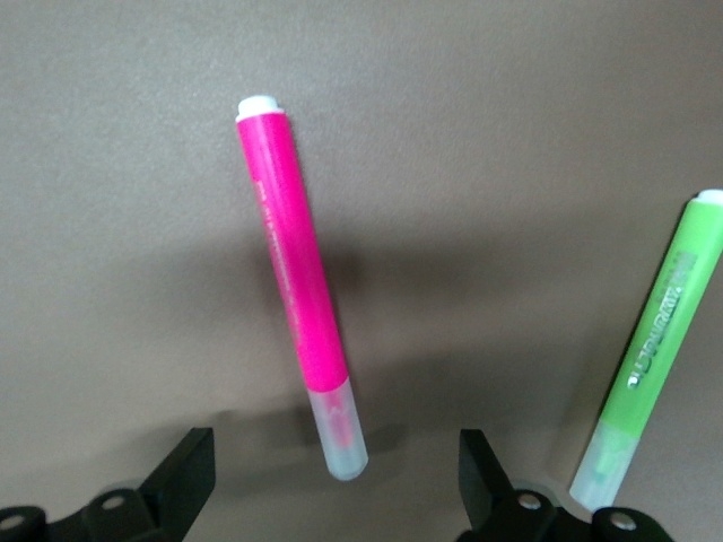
Lining my fingers up with the green marker @ [696, 245] takes a sideways move of 5.0 in right.
Getting the TCP in line with the pink marker @ [262, 123] takes 0.8 in left and 4.4 in up.
In the wrist camera frame, the gripper points at the green marker @ [696, 245] by going up.
